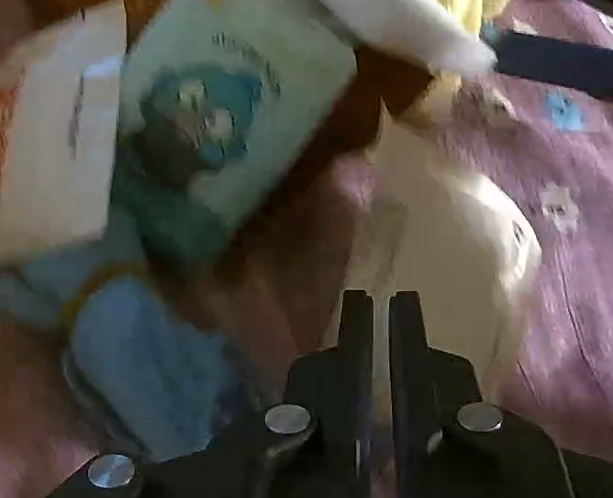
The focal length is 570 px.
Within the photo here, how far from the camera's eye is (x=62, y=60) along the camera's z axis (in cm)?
15.4

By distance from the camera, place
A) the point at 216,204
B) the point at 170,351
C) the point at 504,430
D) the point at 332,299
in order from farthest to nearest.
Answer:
1. the point at 332,299
2. the point at 216,204
3. the point at 170,351
4. the point at 504,430

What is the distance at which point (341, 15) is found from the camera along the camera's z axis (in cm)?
14.5

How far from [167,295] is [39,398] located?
0.156 feet

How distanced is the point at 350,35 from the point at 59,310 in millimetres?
107

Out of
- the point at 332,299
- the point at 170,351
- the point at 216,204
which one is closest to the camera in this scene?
the point at 170,351

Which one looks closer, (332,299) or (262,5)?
(262,5)

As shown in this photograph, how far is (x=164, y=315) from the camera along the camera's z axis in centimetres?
13.2

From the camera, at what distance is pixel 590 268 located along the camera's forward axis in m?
0.202

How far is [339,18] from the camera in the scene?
0.147 m

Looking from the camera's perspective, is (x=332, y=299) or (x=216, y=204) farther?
(x=332, y=299)

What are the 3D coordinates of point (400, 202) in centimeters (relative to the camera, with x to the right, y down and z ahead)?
(2.5, -1.2, 14.8)

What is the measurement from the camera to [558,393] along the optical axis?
17.3 cm

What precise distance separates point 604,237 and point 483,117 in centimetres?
7.2

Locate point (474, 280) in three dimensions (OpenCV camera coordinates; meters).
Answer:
(0.043, 0.009, 0.142)

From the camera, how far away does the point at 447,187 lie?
0.474ft

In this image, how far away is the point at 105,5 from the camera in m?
0.158

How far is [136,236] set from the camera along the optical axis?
14.5 cm

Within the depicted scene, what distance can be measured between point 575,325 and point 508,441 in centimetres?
13.3

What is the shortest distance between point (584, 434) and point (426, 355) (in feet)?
0.346

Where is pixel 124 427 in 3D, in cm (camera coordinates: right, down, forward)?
(-4.4, 4.3, 12.6)

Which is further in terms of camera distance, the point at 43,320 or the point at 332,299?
the point at 332,299

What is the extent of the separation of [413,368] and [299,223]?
0.090 m
